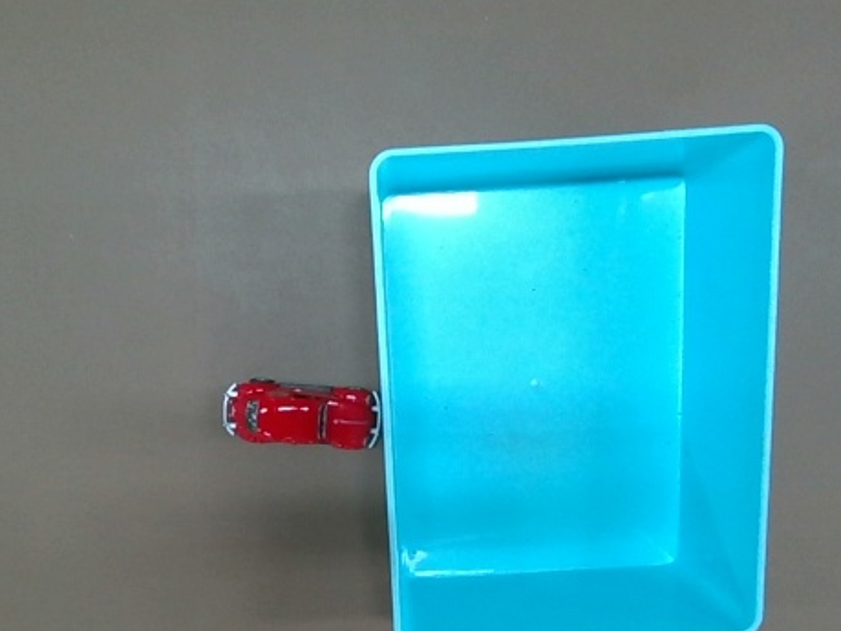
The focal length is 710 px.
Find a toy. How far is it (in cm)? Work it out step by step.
Pixel: (298, 414)
Edge pixels: (299, 444), (303, 386)
Span in the image = sqrt((303 - 299)**2 + (444 - 386)**2) = 58 px
Actual span ~ 4.3 cm
Distance = focal length * actual span / span in the image = 710 * 4.3 / 58 = 52.6 cm
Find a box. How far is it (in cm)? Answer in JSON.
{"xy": [726, 390], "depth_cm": 47.3}
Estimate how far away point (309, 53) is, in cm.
49.7
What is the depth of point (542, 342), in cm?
52.7
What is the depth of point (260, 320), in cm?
53.0
